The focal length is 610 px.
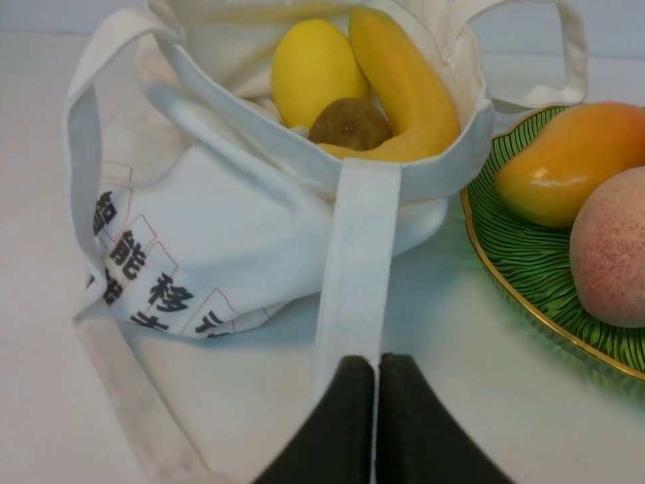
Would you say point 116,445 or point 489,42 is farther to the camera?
point 489,42

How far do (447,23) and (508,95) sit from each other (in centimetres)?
8.7

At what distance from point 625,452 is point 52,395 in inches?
9.89

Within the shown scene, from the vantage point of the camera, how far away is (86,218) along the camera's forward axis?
26.5 cm

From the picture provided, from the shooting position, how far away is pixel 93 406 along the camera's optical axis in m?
0.275

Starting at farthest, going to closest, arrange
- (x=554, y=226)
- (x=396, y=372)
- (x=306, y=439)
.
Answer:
1. (x=554, y=226)
2. (x=396, y=372)
3. (x=306, y=439)

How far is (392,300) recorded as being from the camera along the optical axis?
320mm

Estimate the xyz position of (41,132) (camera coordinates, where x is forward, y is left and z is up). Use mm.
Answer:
(442, 195, 76)

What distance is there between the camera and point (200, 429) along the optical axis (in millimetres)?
265

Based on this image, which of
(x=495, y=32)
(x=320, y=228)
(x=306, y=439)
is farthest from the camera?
(x=495, y=32)

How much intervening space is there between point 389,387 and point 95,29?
55.1 cm

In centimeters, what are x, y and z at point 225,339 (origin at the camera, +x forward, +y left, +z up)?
(30.1, 4.7, -4.8)

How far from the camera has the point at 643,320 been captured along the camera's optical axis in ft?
0.914

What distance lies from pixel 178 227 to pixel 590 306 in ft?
0.647

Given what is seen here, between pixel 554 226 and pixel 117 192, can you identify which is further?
pixel 554 226

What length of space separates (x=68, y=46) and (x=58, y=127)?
0.442ft

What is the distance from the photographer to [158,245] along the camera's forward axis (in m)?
0.272

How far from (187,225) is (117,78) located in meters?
0.265

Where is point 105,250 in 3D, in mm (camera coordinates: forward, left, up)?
(290, 100, -4)

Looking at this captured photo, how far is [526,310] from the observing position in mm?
265

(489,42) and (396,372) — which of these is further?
(489,42)

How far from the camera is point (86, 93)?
239 millimetres

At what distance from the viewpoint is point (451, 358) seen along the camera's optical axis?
0.290 meters
